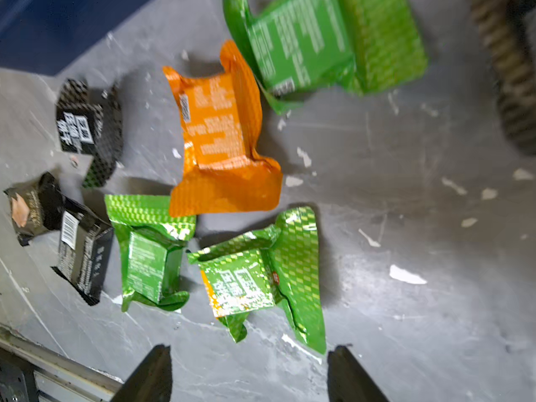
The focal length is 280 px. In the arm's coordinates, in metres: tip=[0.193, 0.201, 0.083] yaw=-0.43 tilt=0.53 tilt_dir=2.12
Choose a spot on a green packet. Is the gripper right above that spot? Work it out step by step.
Green packet: at (262, 278)
Where the gripper would land: (295, 281)
Offset right in the image ~ -0.017 m
Offset up in the image ~ 0.000 m
Image right, in the arm's axes = (cos(yaw), sin(yaw)) = (cos(-0.43), sin(-0.43)) = (0.909, -0.417)
Image up, in the arm's axes = (-sin(yaw), cos(yaw)) = (0.417, 0.909)
Move = offset right * image right + offset up * image up = -0.017 * (0.909, -0.417) + 0.000 * (0.417, 0.909) = (-0.015, 0.007) m
New position = tip + move = (0.193, 0.201) + (-0.015, 0.007) = (0.178, 0.208) m
Length of the move = sqrt((-0.015)**2 + 0.007**2) = 0.017 m
Lined up (within 0.02 m)? 0.017 < 0.02, so yes
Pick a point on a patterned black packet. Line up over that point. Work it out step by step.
Patterned black packet: at (85, 128)
Where the gripper would land: (295, 281)
Offset right in the image ~ -0.146 m
Offset up in the image ~ 0.075 m
Image right, in the arm's axes = (cos(yaw), sin(yaw)) = (cos(-0.43), sin(-0.43)) = (0.909, -0.417)
Image up, in the arm's axes = (-sin(yaw), cos(yaw)) = (0.417, 0.909)
Move = offset right * image right + offset up * image up = -0.146 * (0.909, -0.417) + 0.075 * (0.417, 0.909) = (-0.101, 0.129) m
New position = tip + move = (0.193, 0.201) + (-0.101, 0.129) = (0.092, 0.330) m
Length of the move = sqrt((-0.101)**2 + 0.129**2) = 0.164 m
Lined up before the move (within 0.02 m)? 0.164 >= 0.02, so no
